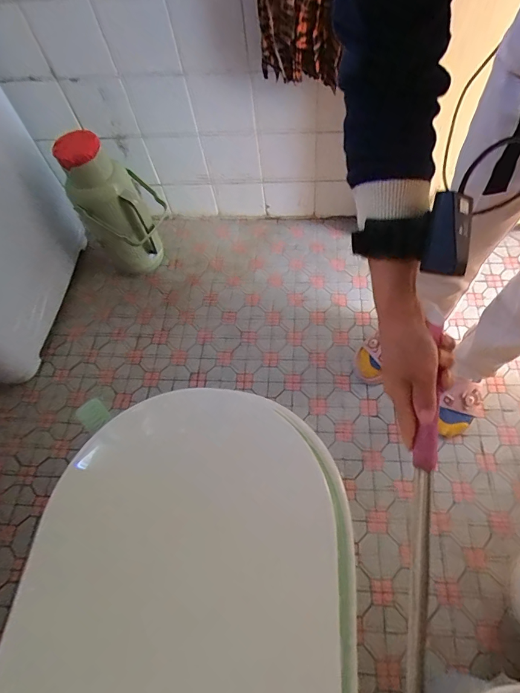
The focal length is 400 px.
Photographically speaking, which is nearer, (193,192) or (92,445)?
(92,445)

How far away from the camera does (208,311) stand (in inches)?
43.29

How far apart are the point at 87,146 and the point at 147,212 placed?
249 millimetres

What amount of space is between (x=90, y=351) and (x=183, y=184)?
0.550 meters

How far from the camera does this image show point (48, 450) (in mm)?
958

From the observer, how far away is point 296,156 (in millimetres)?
1043

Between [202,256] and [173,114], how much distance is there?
1.289ft

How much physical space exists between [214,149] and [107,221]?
32.7cm

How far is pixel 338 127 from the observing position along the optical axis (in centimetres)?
95.4

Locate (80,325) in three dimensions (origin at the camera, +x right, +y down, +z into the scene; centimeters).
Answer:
(-47.4, -5.8, 107.5)

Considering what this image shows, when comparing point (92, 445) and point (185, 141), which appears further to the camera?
point (185, 141)

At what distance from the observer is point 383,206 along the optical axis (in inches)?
13.85

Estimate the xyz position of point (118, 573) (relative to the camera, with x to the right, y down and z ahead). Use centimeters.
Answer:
(-16.4, 26.2, 49.0)

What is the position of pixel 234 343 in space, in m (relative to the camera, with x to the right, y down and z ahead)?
(-0.067, -0.011, 1.055)

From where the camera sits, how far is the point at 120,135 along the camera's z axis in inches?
40.46

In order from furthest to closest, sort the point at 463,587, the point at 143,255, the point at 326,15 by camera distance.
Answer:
the point at 143,255 → the point at 463,587 → the point at 326,15

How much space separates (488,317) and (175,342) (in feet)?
2.402

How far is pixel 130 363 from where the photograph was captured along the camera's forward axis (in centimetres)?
104.3

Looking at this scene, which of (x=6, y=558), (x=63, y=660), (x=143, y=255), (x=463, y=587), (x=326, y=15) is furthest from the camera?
(x=143, y=255)

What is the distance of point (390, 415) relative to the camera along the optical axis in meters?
0.919

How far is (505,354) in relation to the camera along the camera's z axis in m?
0.761

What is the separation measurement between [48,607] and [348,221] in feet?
3.571

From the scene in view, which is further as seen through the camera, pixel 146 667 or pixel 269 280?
pixel 269 280
